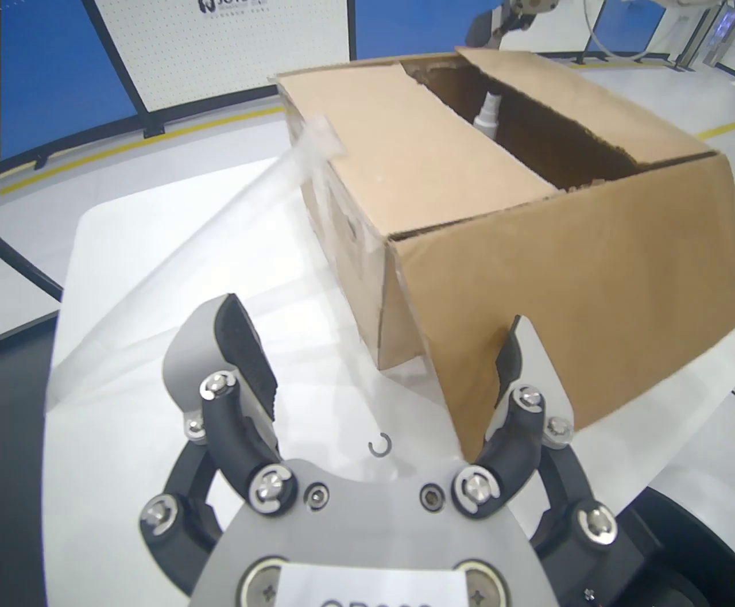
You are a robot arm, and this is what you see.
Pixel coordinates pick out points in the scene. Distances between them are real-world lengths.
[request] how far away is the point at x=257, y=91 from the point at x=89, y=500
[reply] Around 246.6 centimetres, point to point.
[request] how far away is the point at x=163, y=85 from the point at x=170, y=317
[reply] Around 225.1 centimetres, point to point.
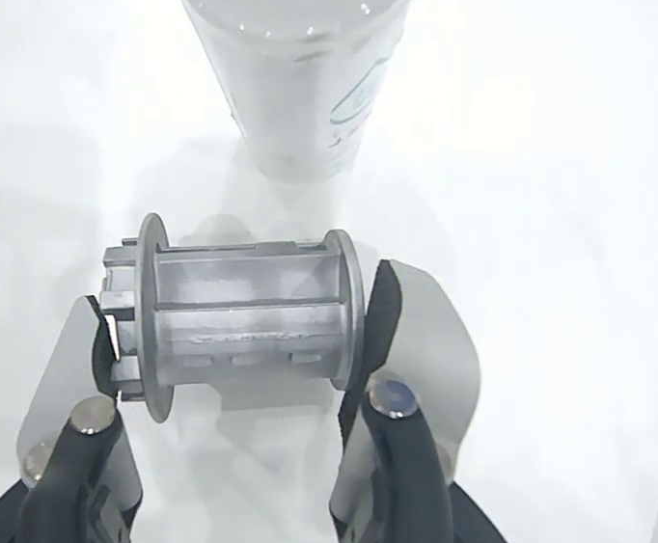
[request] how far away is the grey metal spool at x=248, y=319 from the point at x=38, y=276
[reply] Around 10.6 centimetres, point to point.
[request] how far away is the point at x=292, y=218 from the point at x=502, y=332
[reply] Around 7.8 centimetres, point to point.
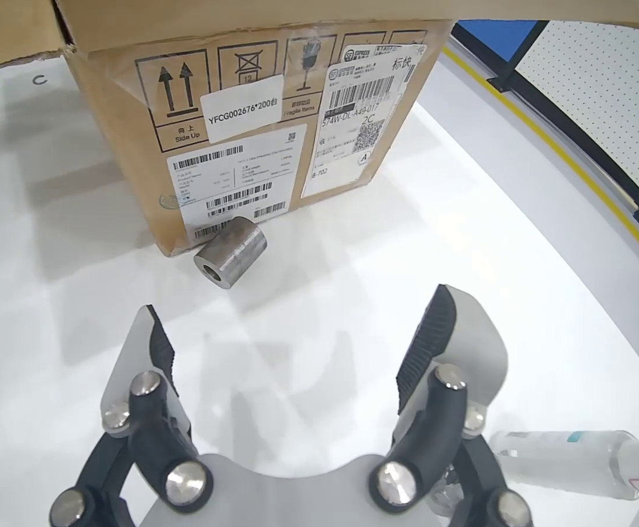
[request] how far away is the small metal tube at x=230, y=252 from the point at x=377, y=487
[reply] Around 17.9 centimetres, point to point.
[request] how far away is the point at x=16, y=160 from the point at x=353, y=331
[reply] Around 36.2 centimetres, point to point.
